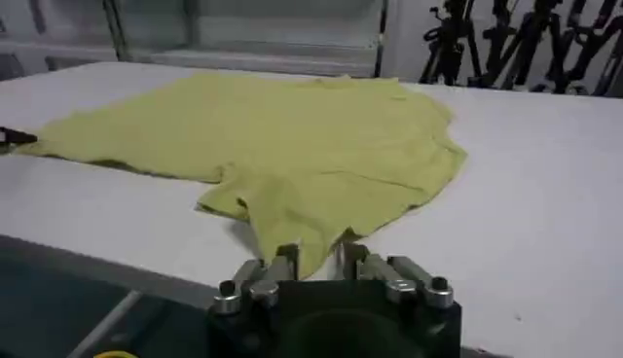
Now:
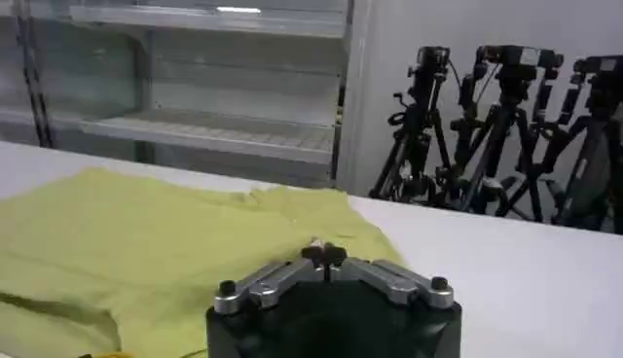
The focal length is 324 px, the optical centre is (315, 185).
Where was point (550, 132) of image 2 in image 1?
[584, 37]
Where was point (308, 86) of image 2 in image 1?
[346, 8]
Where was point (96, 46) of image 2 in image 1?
out of view
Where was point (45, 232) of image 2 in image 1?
[198, 101]
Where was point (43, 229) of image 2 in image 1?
[195, 100]
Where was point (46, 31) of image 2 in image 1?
out of view
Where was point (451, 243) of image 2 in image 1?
[478, 103]
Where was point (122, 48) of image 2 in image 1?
out of view
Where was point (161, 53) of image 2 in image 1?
out of view
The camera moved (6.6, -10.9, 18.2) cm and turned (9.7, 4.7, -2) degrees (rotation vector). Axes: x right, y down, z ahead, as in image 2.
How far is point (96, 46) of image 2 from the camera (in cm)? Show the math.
Same point in image 1: out of view, so can't triangulate
Estimated depth ≈ 115.9 cm
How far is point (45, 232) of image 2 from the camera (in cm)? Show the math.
Same point in image 1: (198, 101)
Lens distortion: small
Corrected for the turn = (198, 101) rotated by (-9.7, -4.7, 2) degrees = (173, 151)
Parallax in x = 173 − 45 = 128 px
Pixels from centre = 173 − 315 = -142 px
Depth = (focal length × move right − pixels from centre × move ahead) / parallax = (324 × 6.6 − (-142) × 18.2) / 128 = (2138.4 − (-2584.4)) / 128 = 4722.8 / 128 = 36.9 cm
